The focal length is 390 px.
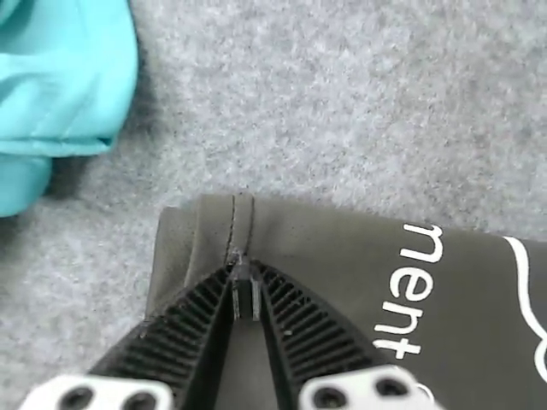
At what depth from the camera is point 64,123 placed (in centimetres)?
9.9

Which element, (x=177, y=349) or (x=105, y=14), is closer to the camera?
(x=177, y=349)

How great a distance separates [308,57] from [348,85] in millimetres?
17

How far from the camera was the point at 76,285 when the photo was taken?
0.430ft

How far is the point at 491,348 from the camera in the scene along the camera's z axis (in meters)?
0.129

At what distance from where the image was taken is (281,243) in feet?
0.411

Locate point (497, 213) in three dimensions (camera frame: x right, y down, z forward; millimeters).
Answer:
(82, 4, 139)

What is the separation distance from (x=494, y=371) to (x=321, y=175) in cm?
8.7

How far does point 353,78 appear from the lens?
135 millimetres

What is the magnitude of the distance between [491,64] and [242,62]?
3.44 inches

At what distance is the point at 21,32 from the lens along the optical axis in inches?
4.75

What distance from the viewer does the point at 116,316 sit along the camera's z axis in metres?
0.132

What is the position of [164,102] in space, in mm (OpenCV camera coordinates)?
(-34, -34, 131)

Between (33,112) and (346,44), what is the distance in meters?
0.099

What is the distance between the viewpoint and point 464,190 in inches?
5.42

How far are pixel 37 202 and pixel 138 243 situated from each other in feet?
0.118

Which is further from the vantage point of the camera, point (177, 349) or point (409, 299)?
point (409, 299)

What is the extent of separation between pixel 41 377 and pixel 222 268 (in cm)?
7.5

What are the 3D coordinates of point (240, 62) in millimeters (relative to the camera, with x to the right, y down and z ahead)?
(-8, -47, 133)

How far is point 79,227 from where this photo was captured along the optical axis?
131 millimetres

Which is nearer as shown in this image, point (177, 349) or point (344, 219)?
point (177, 349)
